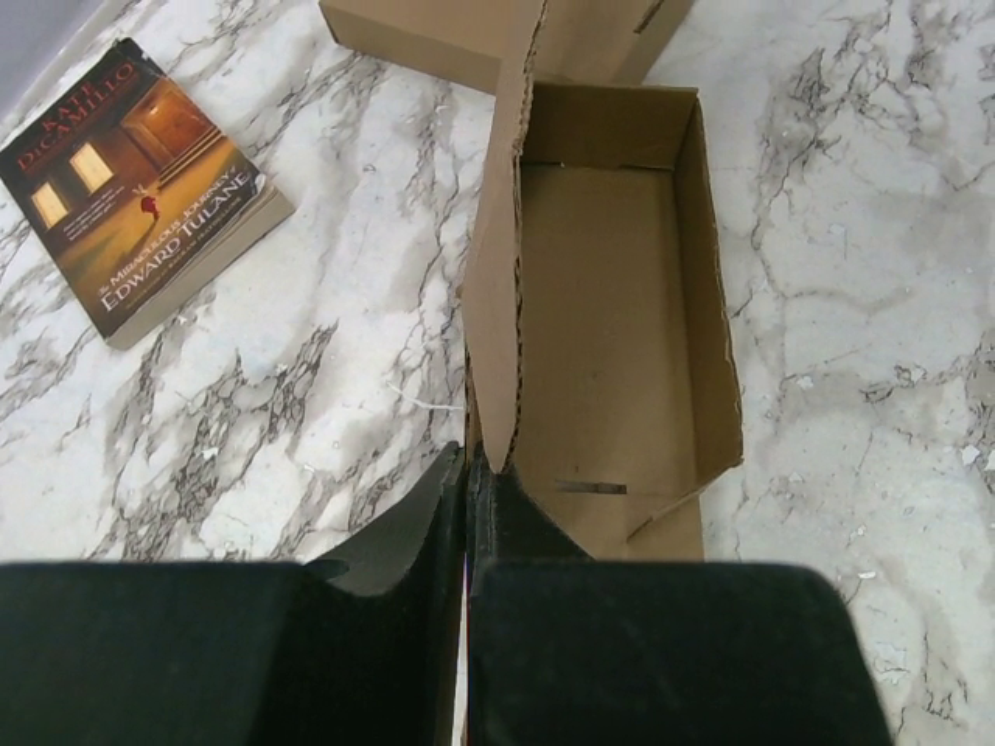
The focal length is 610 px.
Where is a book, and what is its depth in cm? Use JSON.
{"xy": [136, 193], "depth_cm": 36.6}
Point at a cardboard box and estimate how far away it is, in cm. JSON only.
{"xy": [454, 39], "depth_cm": 34.3}
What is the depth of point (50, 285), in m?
0.38
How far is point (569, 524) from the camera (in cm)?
25.3
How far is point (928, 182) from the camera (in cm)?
29.5
